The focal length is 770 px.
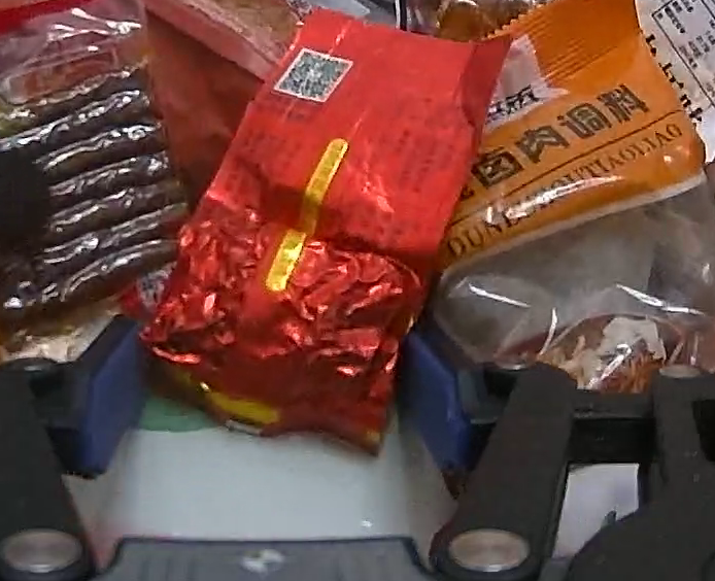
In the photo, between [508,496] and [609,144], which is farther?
[609,144]

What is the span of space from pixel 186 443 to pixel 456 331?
62 millimetres

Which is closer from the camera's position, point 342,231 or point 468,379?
point 468,379

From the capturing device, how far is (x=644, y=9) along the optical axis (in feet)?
0.682

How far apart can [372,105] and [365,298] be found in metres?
0.046

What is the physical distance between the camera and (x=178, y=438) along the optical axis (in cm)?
16.1

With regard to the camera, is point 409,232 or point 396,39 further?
point 396,39

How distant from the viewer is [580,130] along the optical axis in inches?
6.68

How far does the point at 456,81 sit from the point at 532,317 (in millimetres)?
55

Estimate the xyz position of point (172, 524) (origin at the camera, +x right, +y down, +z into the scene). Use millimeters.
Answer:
(-36, 49, 149)

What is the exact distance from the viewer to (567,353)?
15.7cm

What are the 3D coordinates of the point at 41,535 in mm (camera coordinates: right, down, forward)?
(-27, 23, 61)

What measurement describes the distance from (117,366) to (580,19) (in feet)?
0.466

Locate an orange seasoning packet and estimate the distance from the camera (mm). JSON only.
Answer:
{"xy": [575, 140], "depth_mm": 168}

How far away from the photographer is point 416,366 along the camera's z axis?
130 millimetres

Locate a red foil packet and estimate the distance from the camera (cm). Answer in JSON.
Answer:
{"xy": [307, 223], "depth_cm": 16.0}

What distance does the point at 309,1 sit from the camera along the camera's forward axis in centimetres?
25.7

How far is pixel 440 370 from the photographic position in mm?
115

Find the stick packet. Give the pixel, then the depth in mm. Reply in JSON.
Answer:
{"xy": [70, 181], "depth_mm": 166}

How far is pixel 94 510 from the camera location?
0.149 m
